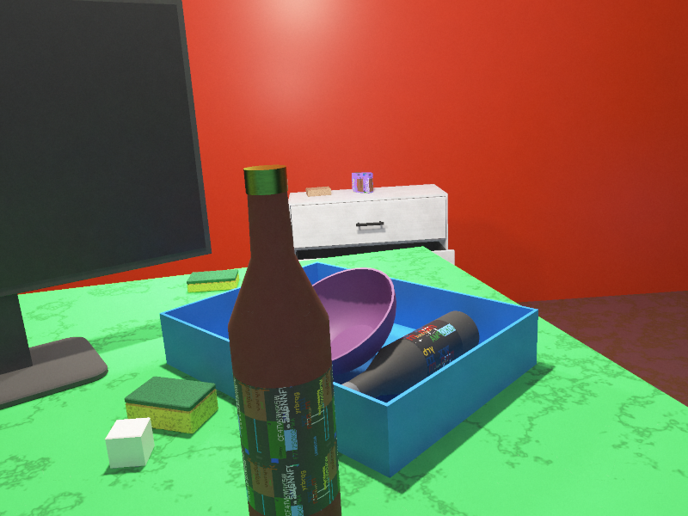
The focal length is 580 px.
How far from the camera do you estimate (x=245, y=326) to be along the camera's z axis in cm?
41.0

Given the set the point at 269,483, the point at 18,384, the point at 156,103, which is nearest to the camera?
the point at 269,483

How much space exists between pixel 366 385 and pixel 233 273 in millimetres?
575

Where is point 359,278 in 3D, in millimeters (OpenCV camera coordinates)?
(20, 27, 780)

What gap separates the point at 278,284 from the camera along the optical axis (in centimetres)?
40.9

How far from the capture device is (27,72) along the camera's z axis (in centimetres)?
72.9

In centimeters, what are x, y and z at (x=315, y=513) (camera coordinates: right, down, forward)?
(-2.2, 19.6, 44.7)

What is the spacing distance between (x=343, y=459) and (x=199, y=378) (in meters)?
0.265

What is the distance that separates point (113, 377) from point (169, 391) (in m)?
0.166

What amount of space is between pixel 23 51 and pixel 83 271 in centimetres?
29.1

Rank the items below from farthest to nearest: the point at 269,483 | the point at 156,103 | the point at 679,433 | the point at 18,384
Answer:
the point at 156,103 > the point at 18,384 > the point at 679,433 > the point at 269,483

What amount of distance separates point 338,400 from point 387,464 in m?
0.076

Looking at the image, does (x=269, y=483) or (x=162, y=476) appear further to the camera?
(x=162, y=476)

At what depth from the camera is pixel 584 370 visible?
730 mm

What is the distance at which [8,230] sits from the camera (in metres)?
0.750

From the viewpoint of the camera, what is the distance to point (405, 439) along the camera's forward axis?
0.555 meters

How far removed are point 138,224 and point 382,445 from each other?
0.502 meters

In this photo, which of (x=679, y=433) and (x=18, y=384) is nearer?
(x=679, y=433)

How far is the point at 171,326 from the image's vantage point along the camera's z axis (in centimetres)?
77.8

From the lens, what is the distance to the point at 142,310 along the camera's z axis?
103.1 centimetres

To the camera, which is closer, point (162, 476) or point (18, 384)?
point (162, 476)

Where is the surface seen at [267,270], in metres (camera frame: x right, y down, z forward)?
(-0.054, 0.009, 0.410)

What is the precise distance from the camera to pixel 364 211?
2131mm
